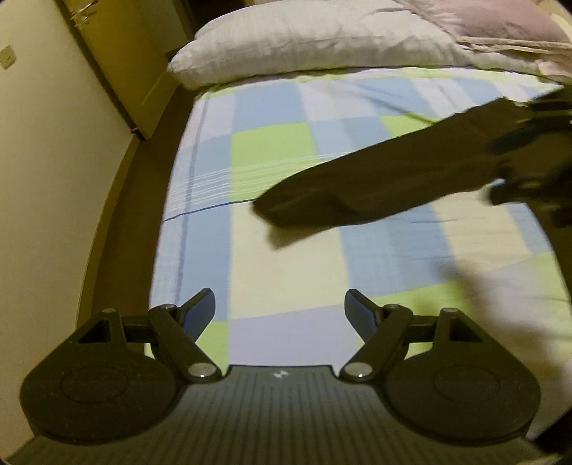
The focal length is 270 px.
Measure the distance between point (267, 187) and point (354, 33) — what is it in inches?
18.81

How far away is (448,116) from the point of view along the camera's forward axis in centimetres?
43.9

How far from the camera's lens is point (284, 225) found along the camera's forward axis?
12.58 inches

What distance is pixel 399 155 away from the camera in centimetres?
36.0

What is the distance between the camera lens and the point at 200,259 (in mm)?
314

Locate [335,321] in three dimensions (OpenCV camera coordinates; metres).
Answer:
(0.050, 0.088, 0.257)

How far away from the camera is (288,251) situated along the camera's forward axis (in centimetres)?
30.7

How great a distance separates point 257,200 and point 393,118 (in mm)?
316

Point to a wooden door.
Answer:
[118,53]

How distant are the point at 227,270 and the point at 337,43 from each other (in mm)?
561

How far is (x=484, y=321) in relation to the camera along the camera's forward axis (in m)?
0.227

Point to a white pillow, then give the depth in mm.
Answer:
(304,47), 503 mm

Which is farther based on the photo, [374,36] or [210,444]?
[374,36]

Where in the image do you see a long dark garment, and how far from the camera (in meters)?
(375, 182), 0.337 meters

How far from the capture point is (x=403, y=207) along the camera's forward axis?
0.321 m

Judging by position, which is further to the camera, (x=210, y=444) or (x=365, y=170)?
(x=365, y=170)

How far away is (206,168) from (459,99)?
1.872 ft

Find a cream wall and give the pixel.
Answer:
(43,178)

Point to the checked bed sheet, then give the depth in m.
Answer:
(271, 142), 0.421 m

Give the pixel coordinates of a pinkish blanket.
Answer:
(507,21)

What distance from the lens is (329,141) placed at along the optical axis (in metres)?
0.417

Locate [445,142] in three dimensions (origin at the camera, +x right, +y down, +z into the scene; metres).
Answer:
(0.268, -0.154, 0.369)

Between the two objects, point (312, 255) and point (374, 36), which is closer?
point (312, 255)
